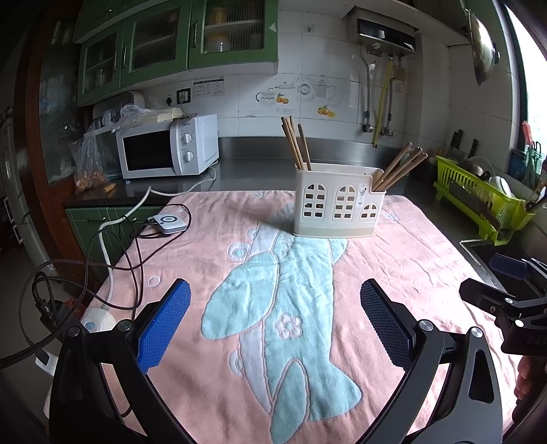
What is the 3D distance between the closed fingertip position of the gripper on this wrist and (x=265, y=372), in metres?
0.16

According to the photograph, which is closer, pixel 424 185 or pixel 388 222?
pixel 388 222

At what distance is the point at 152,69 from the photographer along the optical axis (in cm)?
61.2

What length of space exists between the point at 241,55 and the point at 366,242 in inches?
30.65

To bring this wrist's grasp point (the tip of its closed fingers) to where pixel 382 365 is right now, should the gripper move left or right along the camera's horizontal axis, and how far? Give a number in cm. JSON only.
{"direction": "right", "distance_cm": 13.4}

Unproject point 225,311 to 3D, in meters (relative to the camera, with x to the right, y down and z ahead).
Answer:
(-0.072, 0.129, 0.274)

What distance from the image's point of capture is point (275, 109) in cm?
101.3

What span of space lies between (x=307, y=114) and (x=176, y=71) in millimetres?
703

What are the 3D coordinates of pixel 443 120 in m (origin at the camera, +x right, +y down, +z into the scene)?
(0.982, -0.586, 0.830)

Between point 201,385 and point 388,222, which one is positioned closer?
point 201,385

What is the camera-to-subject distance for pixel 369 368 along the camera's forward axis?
19.5 cm

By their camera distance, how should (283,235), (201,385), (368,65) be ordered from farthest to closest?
(368,65) → (283,235) → (201,385)

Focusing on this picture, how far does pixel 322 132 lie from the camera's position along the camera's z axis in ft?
3.53

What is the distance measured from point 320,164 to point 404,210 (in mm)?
343

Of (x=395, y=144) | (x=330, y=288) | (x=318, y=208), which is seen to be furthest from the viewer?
(x=395, y=144)

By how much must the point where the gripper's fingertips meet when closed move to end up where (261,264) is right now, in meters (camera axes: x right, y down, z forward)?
(-0.025, 0.042, 0.234)

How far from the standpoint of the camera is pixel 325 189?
0.39m

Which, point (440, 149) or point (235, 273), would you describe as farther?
point (440, 149)

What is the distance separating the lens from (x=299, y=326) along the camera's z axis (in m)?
0.26

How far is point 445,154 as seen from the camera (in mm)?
890

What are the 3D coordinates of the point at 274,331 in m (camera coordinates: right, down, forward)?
(-0.002, 0.146, 0.252)

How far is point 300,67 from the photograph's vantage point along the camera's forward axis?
0.89m

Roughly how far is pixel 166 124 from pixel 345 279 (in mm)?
829

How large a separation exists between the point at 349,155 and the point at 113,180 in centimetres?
128.3

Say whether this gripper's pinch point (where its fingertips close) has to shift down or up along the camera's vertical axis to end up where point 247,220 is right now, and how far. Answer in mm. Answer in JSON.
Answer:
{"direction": "up", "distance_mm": 36}

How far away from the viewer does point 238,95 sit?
3.181ft

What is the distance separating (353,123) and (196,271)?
110.9cm
